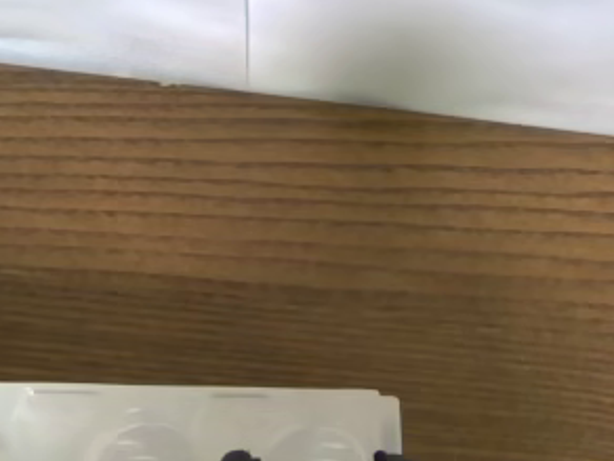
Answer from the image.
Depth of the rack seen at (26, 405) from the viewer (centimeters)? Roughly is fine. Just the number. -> 12
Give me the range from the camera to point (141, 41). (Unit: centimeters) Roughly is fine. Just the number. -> 26
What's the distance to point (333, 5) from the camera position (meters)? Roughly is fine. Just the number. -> 0.24
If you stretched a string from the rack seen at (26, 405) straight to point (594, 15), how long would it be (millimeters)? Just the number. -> 205
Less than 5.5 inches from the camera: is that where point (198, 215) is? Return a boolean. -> False
